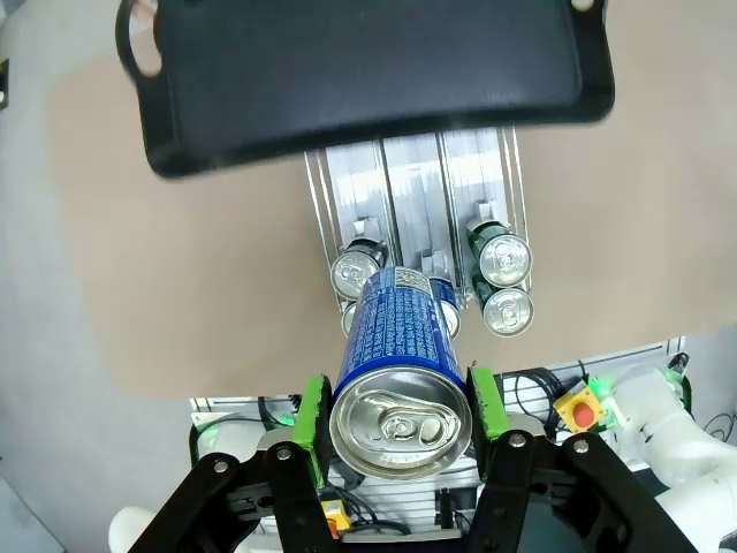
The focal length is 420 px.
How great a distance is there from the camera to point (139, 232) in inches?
22.67

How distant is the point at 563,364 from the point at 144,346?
752 millimetres

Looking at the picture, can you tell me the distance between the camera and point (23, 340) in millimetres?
1870

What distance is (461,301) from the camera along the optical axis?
1.755ft

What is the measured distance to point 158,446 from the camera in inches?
75.54

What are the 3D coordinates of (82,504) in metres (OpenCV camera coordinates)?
(-2.135, 1.669, 2.275)

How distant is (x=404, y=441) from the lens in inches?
5.15

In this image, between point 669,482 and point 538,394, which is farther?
point 538,394

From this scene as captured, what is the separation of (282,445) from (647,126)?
583mm

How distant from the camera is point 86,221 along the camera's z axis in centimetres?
58.3

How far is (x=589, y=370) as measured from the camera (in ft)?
2.319

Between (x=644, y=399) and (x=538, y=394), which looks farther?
(x=538, y=394)

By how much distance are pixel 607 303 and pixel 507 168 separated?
0.792 ft

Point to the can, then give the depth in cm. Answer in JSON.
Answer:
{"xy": [402, 373], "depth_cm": 13.4}

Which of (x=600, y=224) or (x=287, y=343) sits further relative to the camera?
(x=287, y=343)

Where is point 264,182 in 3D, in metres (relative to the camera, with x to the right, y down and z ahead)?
(-0.137, -0.131, 0.532)

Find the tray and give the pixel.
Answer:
[356, 75]

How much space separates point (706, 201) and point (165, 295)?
0.839 metres

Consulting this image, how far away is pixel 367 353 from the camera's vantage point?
148 millimetres
